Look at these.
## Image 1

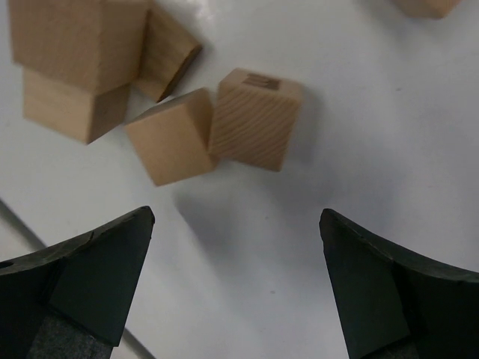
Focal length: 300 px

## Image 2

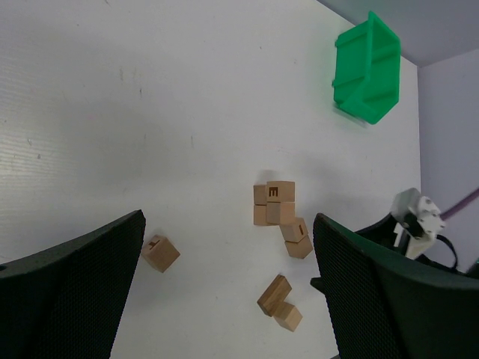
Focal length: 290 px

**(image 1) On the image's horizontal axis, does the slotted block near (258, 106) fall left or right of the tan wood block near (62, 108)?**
right

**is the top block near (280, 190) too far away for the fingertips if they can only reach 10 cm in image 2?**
Yes.

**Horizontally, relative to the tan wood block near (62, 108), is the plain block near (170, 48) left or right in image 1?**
right

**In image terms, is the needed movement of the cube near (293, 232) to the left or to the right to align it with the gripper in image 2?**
left

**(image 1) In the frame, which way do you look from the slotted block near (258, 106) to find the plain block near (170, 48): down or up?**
up

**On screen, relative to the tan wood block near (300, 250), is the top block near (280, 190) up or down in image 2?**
up

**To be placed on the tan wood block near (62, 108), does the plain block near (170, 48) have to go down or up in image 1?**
down

